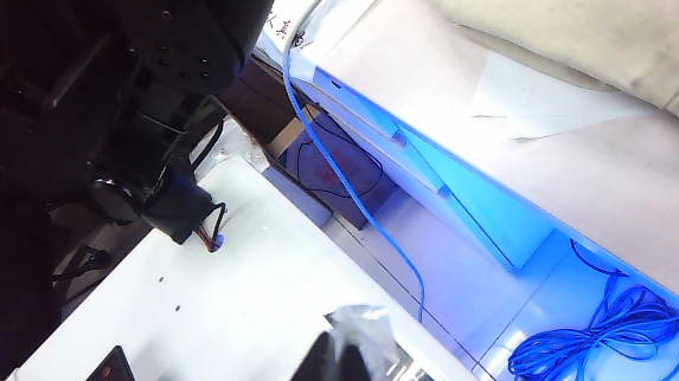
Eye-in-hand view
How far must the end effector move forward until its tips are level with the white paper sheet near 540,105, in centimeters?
33.8 cm.
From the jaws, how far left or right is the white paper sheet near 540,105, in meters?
Right: 0.132 m.
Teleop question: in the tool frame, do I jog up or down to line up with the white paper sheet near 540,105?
Down.
